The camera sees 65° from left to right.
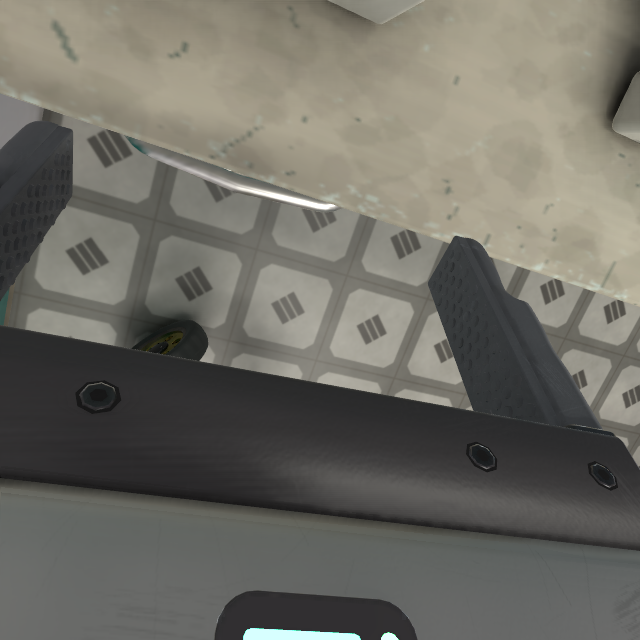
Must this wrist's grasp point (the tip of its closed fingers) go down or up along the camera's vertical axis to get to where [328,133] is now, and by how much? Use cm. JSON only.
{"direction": "up", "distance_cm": 5.3}

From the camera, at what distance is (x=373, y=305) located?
4.145 feet

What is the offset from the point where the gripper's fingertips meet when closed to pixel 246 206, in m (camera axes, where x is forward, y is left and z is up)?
(0.961, 0.149, 0.221)

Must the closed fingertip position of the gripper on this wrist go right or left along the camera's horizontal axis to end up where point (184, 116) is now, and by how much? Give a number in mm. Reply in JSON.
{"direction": "left", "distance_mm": 43}

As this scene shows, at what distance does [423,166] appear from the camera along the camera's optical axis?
9.46 inches

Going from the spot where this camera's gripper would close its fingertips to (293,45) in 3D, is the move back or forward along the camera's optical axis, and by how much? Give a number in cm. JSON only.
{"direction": "forward", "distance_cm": 6.1}

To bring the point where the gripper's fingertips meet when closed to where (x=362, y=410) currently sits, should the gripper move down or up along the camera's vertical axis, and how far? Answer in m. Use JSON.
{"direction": "down", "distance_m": 0.043}

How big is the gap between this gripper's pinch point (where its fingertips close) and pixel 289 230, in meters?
1.017

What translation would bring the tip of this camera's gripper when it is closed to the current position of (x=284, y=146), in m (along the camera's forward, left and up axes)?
(0.075, 0.002, 0.046)

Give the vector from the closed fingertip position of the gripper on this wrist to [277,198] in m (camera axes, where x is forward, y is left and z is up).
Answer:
(0.179, 0.014, 0.049)

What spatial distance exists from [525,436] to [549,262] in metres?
0.226

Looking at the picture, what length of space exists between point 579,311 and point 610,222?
4.162ft

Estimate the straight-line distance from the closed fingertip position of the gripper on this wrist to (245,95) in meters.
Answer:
0.092

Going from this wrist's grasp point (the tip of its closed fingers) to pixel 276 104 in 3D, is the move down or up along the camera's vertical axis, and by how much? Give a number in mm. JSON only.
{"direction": "up", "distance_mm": 62}

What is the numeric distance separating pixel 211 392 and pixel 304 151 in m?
0.184

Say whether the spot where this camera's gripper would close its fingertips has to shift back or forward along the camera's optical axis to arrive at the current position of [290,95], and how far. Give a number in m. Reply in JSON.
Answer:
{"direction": "forward", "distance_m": 0.068}

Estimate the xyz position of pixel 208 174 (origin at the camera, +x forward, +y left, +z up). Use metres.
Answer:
(0.313, 0.070, 0.091)

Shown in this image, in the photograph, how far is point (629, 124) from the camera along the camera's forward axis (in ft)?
0.775

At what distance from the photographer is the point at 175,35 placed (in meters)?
0.200

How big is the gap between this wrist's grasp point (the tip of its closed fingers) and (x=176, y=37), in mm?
106
